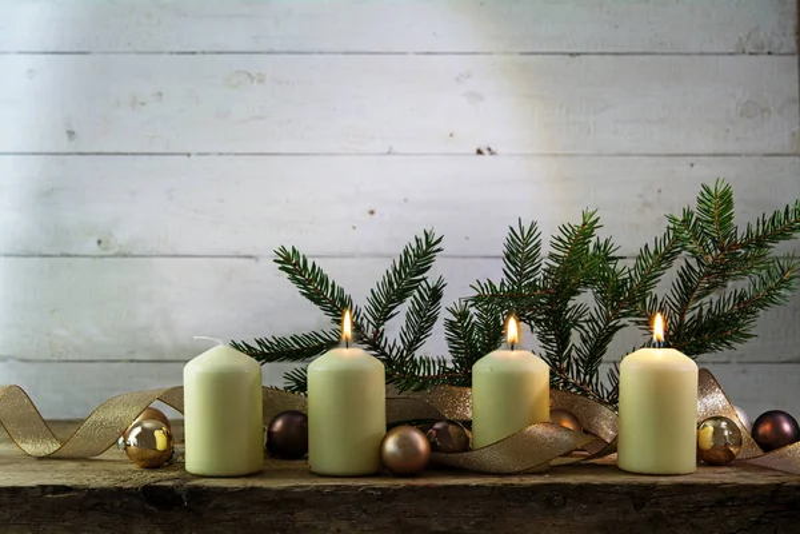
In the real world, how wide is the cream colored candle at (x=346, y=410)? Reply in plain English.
The physical width of the cream colored candle at (x=346, y=410) comes out to 5.9 centimeters.
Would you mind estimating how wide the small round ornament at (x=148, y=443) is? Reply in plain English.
The real width of the small round ornament at (x=148, y=443) is roughly 4.2 centimeters.
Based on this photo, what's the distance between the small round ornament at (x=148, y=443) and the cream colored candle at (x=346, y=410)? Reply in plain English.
The direct distance between the small round ornament at (x=148, y=443) and the cream colored candle at (x=346, y=410) works out to 15.9 centimeters.
